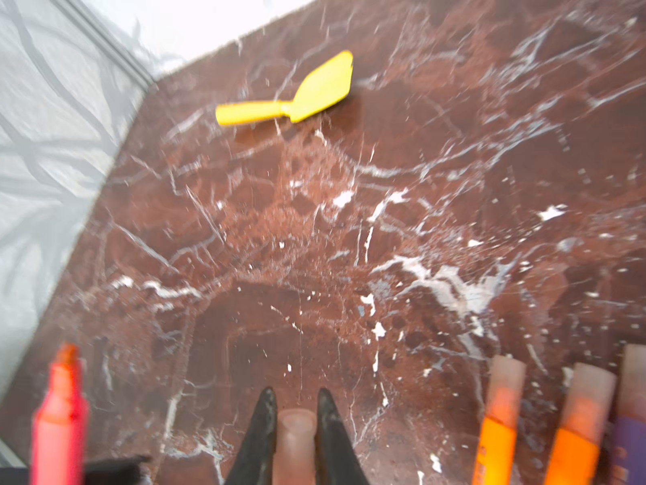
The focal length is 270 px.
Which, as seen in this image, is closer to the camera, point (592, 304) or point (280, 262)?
point (592, 304)

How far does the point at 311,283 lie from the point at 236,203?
15.4 centimetres

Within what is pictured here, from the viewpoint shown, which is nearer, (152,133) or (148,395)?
(148,395)

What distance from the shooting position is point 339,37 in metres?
0.389

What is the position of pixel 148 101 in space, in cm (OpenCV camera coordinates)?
(-40.9, -30.8, 59.5)

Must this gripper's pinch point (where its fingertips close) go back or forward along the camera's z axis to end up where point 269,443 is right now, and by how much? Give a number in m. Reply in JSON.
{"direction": "back", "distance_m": 0.026}

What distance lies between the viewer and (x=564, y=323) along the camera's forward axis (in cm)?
18.6

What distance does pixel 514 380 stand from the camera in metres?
0.174

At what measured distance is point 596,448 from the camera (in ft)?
0.506

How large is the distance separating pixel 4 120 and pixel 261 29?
1.627 feet

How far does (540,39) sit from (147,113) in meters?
0.667

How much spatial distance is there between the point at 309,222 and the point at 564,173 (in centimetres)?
20.3

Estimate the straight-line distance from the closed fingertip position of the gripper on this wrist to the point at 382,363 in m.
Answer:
0.136

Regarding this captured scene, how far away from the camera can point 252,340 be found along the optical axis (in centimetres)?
25.9

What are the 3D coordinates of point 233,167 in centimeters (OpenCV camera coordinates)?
(-12.7, -9.8, 37.3)

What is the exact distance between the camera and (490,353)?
7.60 inches

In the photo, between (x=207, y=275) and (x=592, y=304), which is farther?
(x=207, y=275)

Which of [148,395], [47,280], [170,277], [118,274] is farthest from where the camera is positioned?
[47,280]

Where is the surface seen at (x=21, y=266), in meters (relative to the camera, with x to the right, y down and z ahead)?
(-0.572, 0.042, 0.453)

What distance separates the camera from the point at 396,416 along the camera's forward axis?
0.196 metres

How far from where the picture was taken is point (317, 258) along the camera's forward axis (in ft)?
0.876

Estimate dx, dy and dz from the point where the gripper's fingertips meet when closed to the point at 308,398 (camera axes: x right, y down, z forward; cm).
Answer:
(-0.1, 6.7, 12.8)

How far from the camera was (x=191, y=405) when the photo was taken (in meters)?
0.257

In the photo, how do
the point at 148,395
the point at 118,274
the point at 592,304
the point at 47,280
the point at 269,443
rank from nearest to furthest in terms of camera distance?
1. the point at 269,443
2. the point at 592,304
3. the point at 148,395
4. the point at 118,274
5. the point at 47,280

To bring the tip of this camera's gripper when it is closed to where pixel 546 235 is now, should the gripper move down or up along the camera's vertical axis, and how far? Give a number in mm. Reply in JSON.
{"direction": "up", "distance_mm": 55}

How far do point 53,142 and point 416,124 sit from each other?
684 millimetres

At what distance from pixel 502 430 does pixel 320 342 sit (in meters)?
0.126
